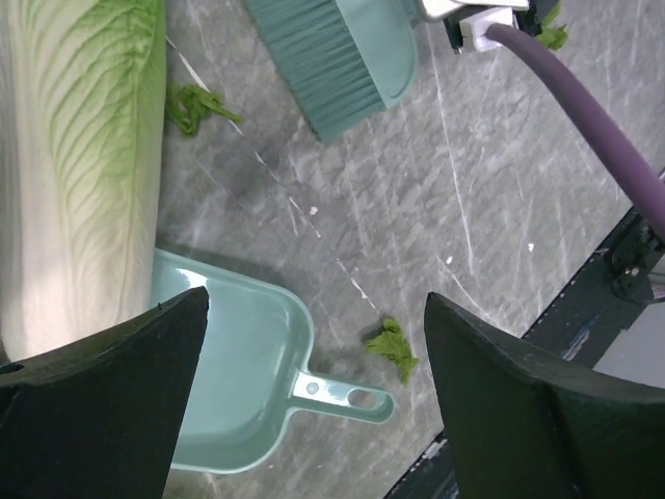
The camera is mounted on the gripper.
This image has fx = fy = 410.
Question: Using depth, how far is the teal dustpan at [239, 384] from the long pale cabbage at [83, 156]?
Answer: approximately 7.6in

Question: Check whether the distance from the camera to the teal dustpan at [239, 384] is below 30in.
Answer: yes

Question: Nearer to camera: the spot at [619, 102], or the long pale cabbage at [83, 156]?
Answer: the long pale cabbage at [83, 156]

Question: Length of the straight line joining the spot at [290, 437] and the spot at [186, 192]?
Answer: approximately 8.3in

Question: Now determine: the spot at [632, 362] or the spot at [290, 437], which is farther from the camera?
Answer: the spot at [632, 362]

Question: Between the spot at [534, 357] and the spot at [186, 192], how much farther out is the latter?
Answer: approximately 7.3in

